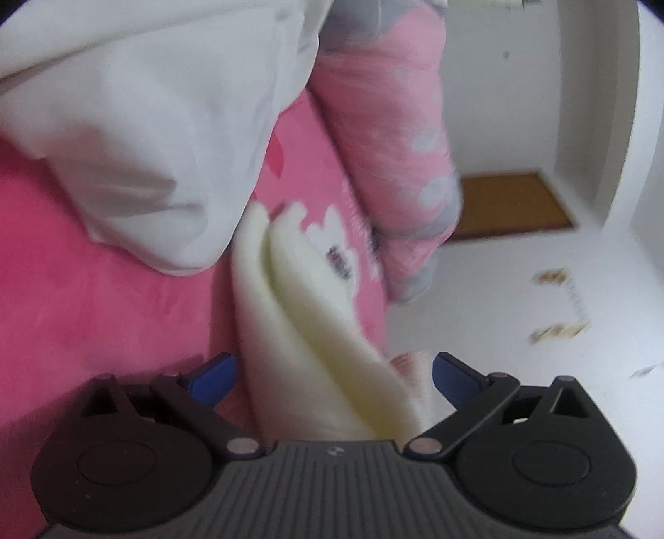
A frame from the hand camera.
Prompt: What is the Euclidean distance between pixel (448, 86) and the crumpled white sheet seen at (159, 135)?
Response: The distance separating pixel (448, 86) and the crumpled white sheet seen at (159, 135) is roughly 260.5 centimetres.

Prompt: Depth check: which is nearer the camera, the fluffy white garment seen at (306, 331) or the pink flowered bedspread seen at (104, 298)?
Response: Of the fluffy white garment seen at (306, 331) and the pink flowered bedspread seen at (104, 298), the shallower in depth is the pink flowered bedspread.

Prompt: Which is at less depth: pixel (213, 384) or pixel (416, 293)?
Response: Looking at pixel (213, 384) and pixel (416, 293), what sits nearer the lens is pixel (213, 384).

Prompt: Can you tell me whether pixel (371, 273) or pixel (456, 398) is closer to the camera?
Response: Of pixel (456, 398) and pixel (371, 273), the one nearer the lens is pixel (456, 398).

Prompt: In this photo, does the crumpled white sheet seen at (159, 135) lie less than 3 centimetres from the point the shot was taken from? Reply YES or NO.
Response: NO

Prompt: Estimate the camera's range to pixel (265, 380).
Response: Seen from the camera, pixel (265, 380) lies at a depth of 15.6 centimetres.

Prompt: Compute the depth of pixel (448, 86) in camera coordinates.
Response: The estimated depth of pixel (448, 86) from the camera is 196.2 centimetres.

